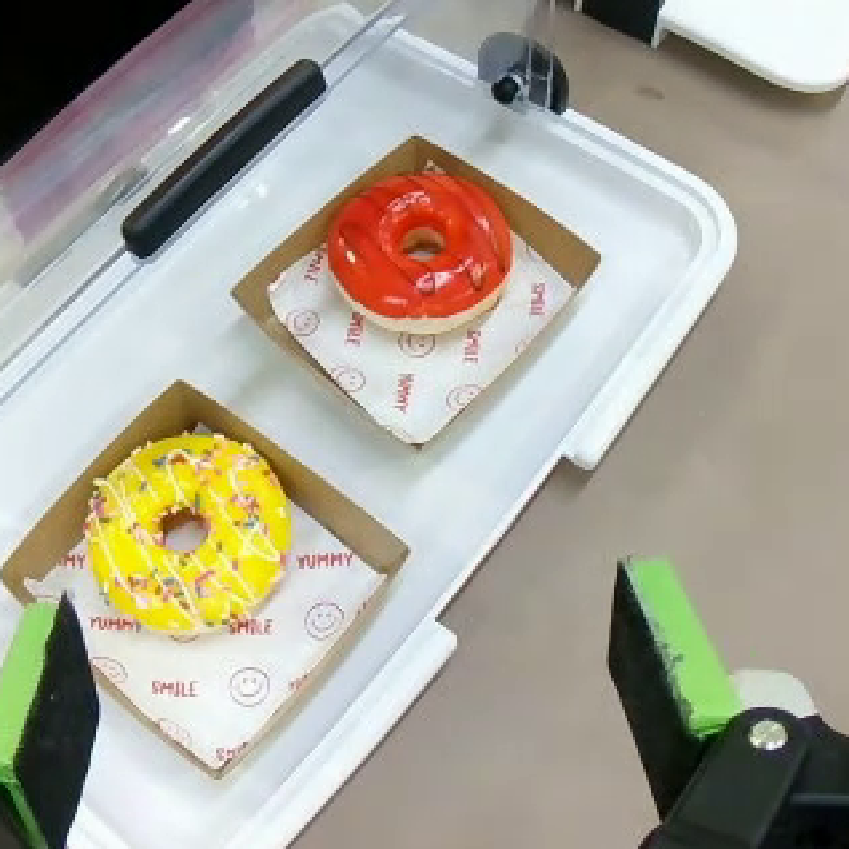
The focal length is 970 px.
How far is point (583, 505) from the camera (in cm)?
44.6
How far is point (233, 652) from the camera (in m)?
0.415
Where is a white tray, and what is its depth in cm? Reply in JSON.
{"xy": [177, 839], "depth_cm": 37.7}
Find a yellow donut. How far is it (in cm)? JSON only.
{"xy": [212, 479], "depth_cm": 43.2}
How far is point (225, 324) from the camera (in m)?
0.511
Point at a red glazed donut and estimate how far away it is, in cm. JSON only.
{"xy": [420, 246], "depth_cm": 49.8}
